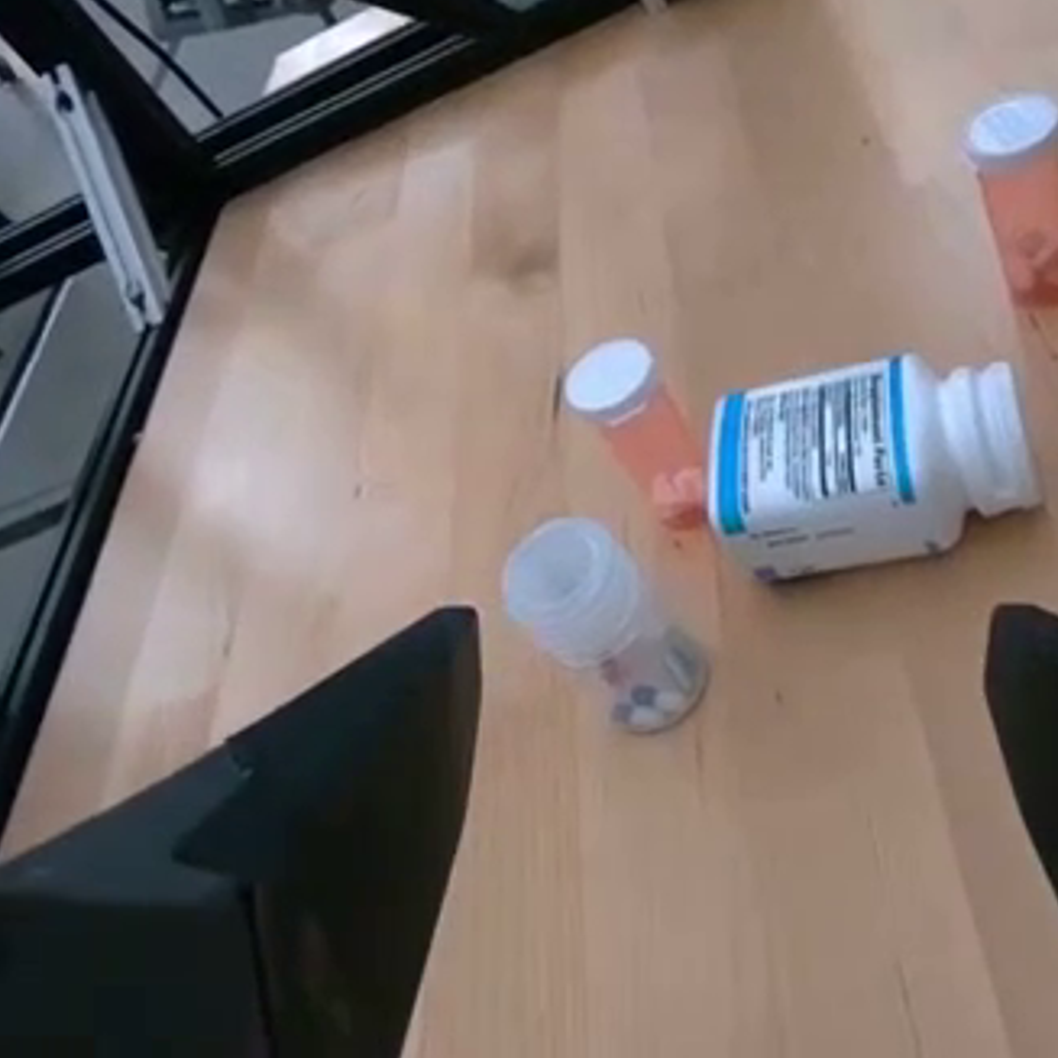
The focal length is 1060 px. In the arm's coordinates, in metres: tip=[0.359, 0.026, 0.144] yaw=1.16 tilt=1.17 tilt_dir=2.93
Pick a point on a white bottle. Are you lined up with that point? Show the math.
White bottle: pixel (875, 461)
Going straight down, the gripper lands at: (1030, 1047)
Error right in the image ≈ -0.002 m
Error up in the image ≈ 0.125 m
Image right, in the arm's axes = (cos(yaw), sin(yaw)) = (cos(1.16), sin(1.16)) = (0.399, 0.917)
Image up, in the arm's axes = (-sin(yaw), cos(yaw)) = (-0.917, 0.399)
Move = error right * image right + error up * image up = -0.002 * (0.399, 0.917) + 0.125 * (-0.917, 0.399) = (-0.115, 0.048) m
Target = tip + move = (0.359, 0.026) + (-0.115, 0.048) = (0.244, 0.074) m
Length of the move = sqrt((-0.115)^2 + 0.048^2) = 0.125 m
Lined up (within 0.02 m)? 0.125 >= 0.02, so no
